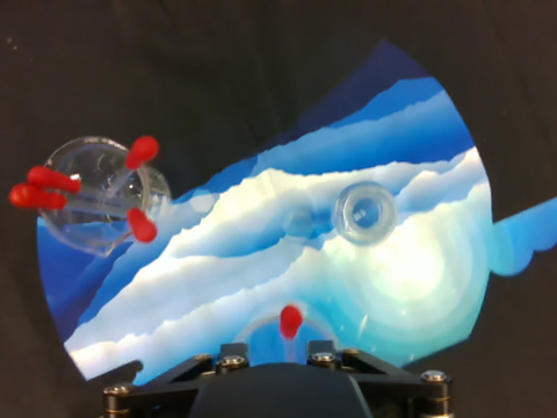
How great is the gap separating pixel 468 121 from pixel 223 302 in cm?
24.6

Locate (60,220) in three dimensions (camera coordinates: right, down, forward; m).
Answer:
(-0.142, 0.007, 0.345)

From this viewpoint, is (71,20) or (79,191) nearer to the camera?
(79,191)

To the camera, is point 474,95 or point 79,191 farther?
point 474,95

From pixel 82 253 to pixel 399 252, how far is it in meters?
0.26

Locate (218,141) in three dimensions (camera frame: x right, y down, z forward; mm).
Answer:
(-49, -55, 428)

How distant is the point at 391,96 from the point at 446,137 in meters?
0.06

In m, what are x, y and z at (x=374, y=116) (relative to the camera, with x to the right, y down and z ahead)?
(0.078, -0.075, 0.426)

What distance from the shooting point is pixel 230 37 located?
0.43m

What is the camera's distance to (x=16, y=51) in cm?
43.5

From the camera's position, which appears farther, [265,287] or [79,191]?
[265,287]

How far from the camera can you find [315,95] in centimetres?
42.8

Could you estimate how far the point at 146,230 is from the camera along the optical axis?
11.99 inches

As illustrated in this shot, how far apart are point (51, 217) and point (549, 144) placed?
1.235 ft

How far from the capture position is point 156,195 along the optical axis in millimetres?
375

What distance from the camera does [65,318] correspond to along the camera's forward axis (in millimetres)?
425

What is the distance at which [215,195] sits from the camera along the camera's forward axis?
42.6 centimetres

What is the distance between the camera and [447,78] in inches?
16.75

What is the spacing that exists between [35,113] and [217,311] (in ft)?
0.72

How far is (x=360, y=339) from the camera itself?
418 millimetres

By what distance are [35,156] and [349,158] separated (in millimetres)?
256
